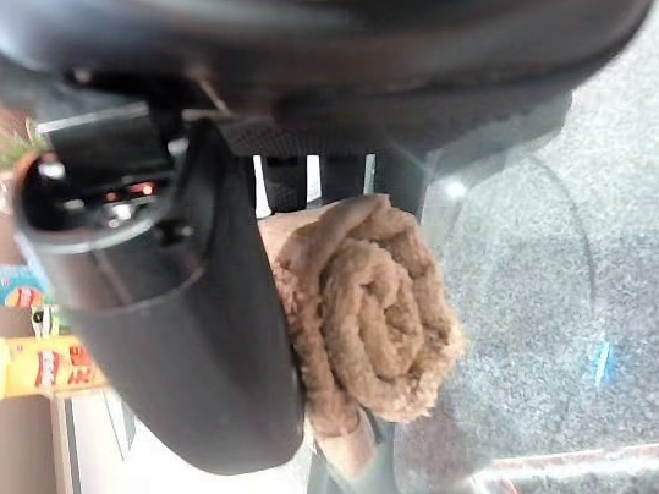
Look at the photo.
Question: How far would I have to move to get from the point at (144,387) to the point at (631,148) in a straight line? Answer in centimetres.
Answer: approximately 62.2cm

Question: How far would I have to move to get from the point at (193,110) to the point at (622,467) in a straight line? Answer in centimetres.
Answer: approximately 61.8cm

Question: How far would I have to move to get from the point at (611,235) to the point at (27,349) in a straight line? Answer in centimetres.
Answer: approximately 76.3cm

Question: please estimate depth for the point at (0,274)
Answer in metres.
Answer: approximately 0.566m

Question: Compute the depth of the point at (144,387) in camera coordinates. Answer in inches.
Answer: approximately 2.6in

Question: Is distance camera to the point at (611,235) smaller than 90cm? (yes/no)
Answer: yes

